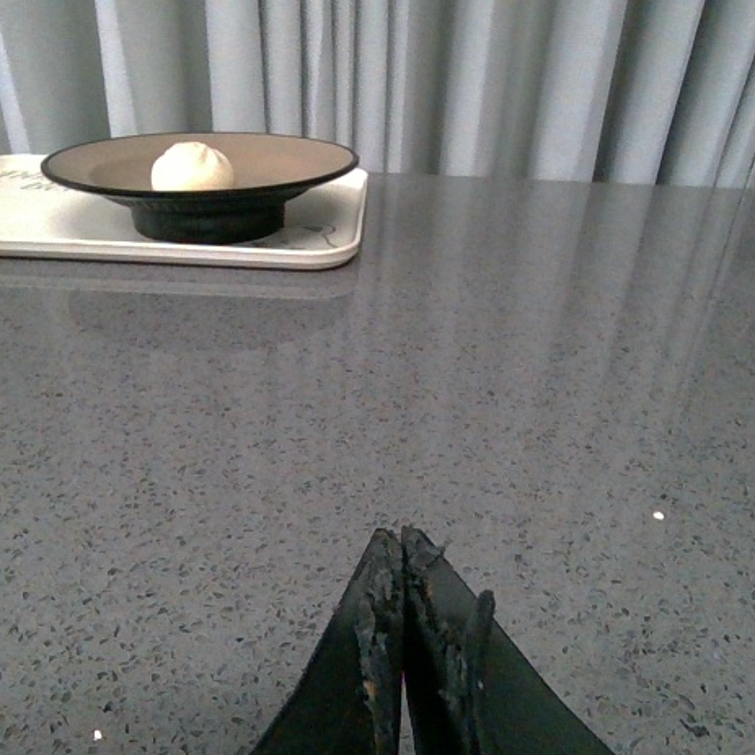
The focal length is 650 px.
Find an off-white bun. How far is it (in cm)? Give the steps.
Pixel: (189, 167)
Opposite edges: (154, 166), (230, 166)
Size in the image = 230 − 154 = 76 px
Physical size ≈ 5.2 cm
Depth = focal length × physical size ÷ size in the image = 650 × 5.2 ÷ 76 = 44.5 cm
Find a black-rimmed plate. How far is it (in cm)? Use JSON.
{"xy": [276, 167], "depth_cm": 52.9}
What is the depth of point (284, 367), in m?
0.31
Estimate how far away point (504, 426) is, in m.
0.27
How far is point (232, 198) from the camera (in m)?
0.40
